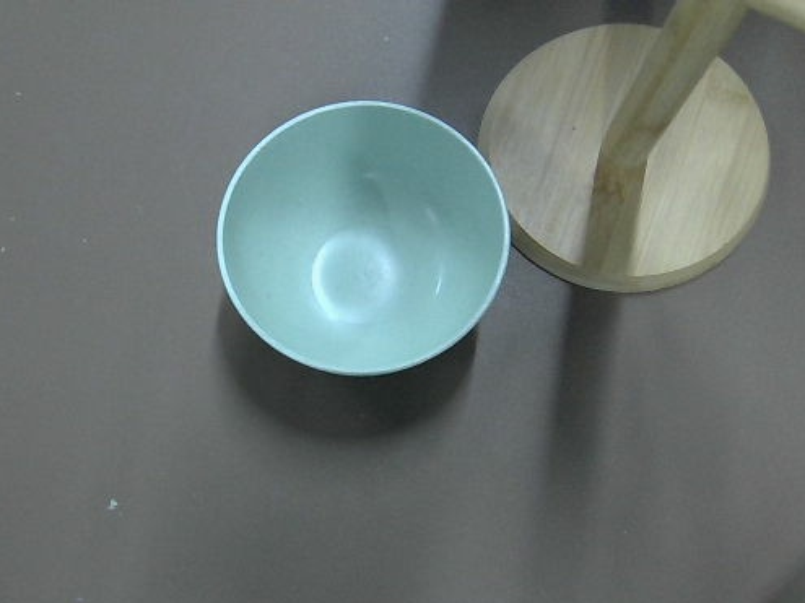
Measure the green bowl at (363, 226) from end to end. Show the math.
True span ≈ 13.3 cm
Edge pixels: (233, 302), (492, 173)
Apparent span = sqrt((492 - 233)^2 + (302 - 173)^2) = 289 px
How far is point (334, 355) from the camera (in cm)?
35.9
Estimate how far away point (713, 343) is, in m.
0.378
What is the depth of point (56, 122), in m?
0.430
